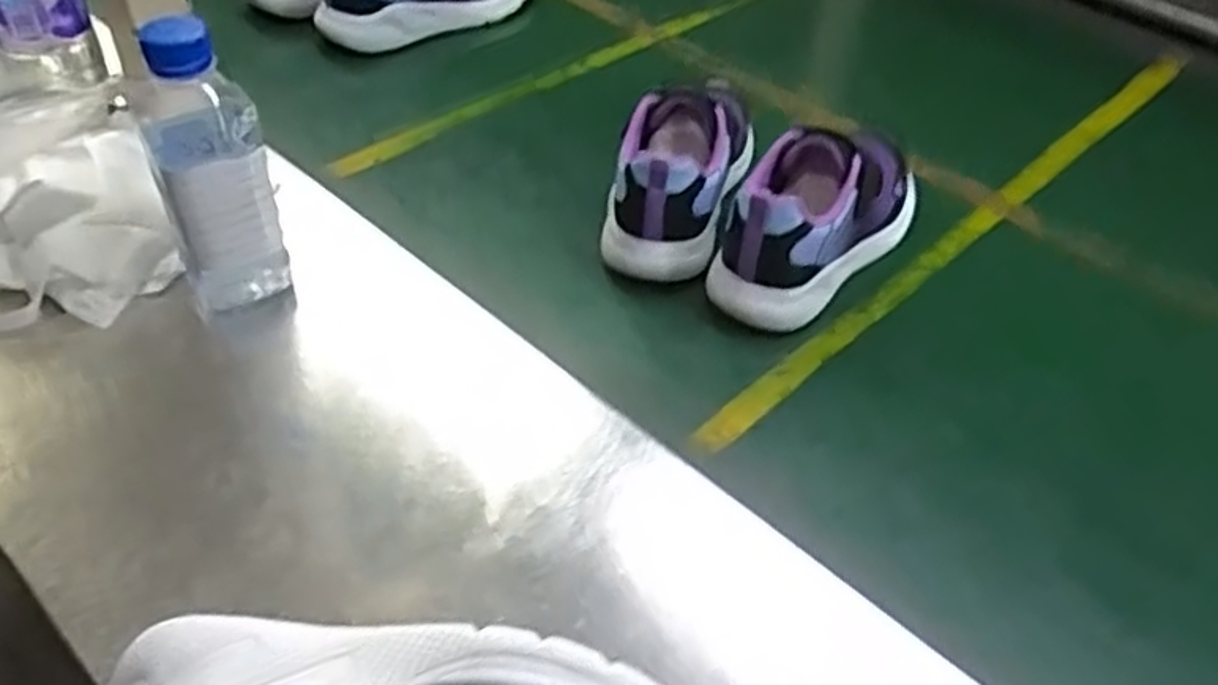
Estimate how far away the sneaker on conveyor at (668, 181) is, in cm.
68.5
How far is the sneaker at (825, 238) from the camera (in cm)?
63.5
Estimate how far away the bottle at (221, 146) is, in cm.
54.2
